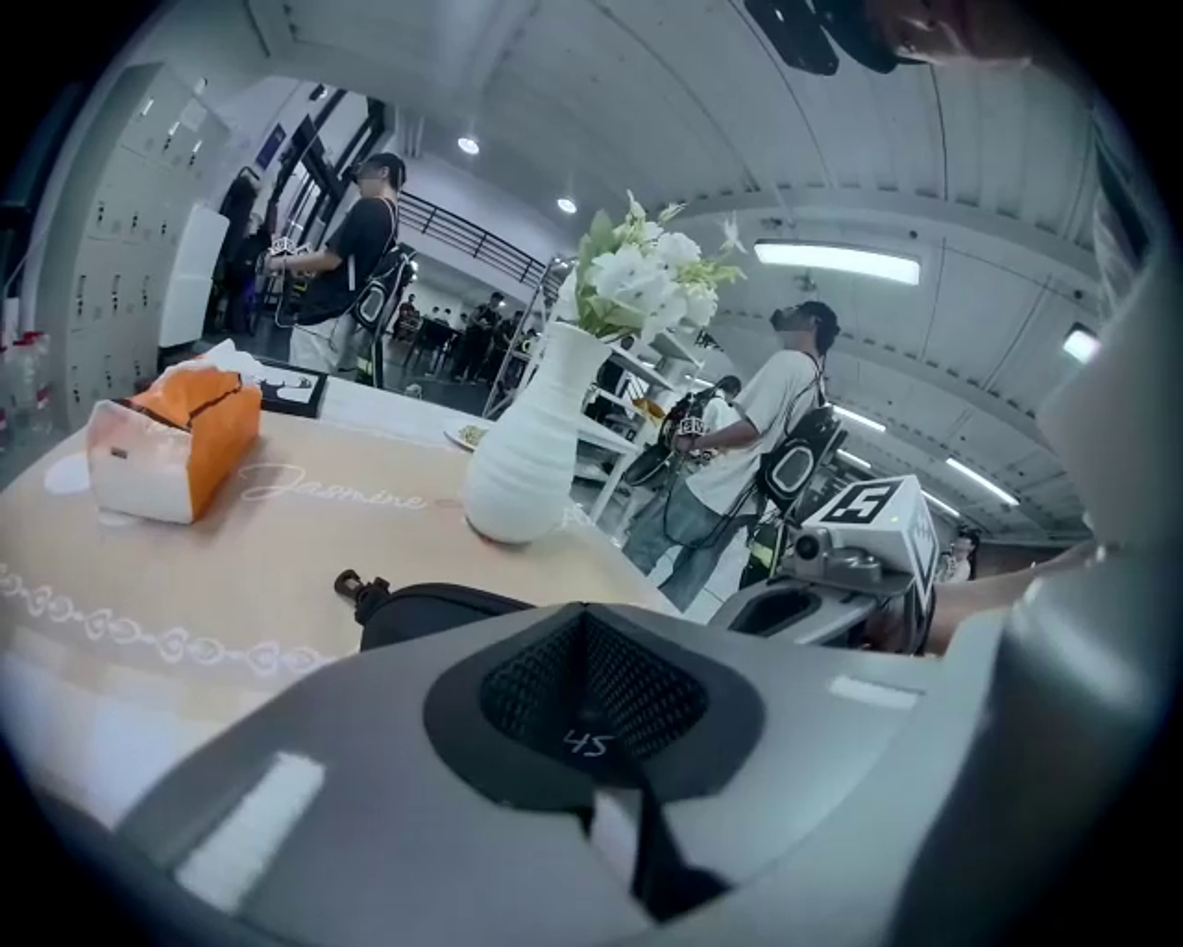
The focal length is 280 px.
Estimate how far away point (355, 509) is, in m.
0.196
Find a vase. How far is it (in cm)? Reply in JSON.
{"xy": [514, 494], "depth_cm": 23.2}
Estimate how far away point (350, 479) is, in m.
0.223
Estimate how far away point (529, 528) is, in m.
0.252
